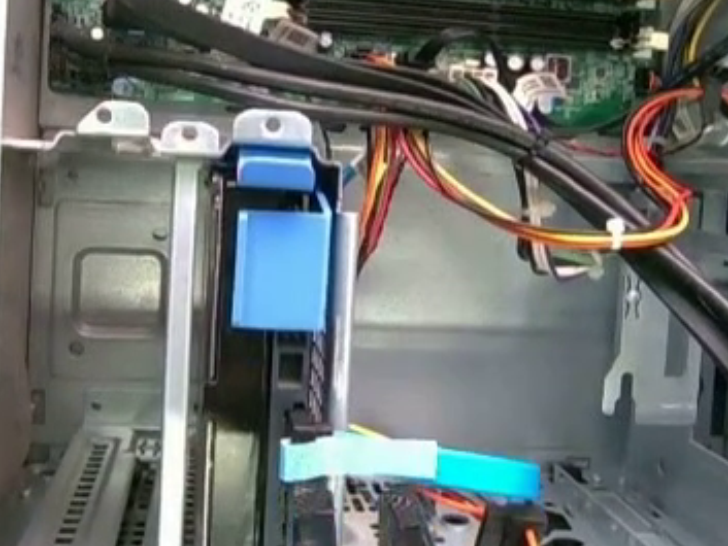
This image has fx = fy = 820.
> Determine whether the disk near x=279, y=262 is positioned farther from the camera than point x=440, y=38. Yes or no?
no
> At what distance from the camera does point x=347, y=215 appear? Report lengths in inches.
8 in
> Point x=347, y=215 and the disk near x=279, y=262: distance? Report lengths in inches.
1 in
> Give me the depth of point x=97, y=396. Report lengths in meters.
0.33 m
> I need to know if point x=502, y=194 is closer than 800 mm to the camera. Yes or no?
yes
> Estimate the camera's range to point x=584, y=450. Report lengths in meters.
0.37 m
